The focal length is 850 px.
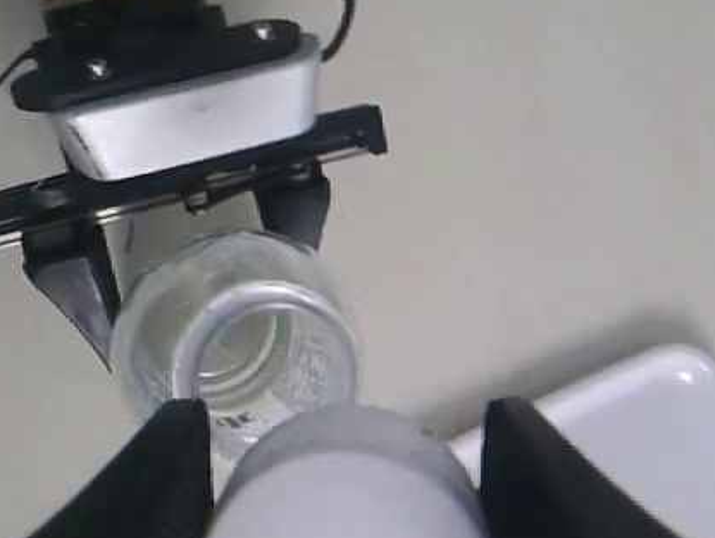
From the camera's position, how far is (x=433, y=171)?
420mm

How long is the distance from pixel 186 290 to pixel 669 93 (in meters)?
0.343

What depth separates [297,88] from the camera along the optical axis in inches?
9.18

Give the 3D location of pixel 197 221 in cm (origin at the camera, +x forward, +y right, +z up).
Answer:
(38.7, -7.4, 2.2)

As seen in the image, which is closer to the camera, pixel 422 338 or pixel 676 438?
pixel 422 338

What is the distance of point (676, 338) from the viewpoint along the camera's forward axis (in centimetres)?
46.2

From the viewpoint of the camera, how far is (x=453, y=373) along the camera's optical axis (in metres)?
0.422

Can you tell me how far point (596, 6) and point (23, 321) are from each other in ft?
1.067

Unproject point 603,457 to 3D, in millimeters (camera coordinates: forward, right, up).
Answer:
(448, 127, -97)

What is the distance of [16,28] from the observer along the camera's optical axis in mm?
369

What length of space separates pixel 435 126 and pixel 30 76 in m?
0.233

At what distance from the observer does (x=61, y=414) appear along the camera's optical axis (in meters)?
0.372

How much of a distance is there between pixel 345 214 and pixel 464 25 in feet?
0.380

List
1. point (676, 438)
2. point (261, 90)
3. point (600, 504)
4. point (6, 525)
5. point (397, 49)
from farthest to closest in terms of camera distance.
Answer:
point (676, 438) → point (397, 49) → point (6, 525) → point (261, 90) → point (600, 504)

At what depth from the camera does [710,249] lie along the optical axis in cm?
47.0

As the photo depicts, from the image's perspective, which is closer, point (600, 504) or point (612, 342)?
point (600, 504)

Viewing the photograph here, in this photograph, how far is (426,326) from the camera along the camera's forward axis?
418mm

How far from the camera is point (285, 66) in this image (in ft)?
0.752

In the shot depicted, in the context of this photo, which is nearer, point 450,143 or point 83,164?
point 83,164

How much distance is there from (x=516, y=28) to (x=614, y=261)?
0.131 metres

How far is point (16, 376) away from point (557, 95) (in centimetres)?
29.4

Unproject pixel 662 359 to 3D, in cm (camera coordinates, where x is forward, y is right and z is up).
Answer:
(45.4, 16.0, -4.7)

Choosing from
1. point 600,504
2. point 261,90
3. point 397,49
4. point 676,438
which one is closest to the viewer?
point 600,504
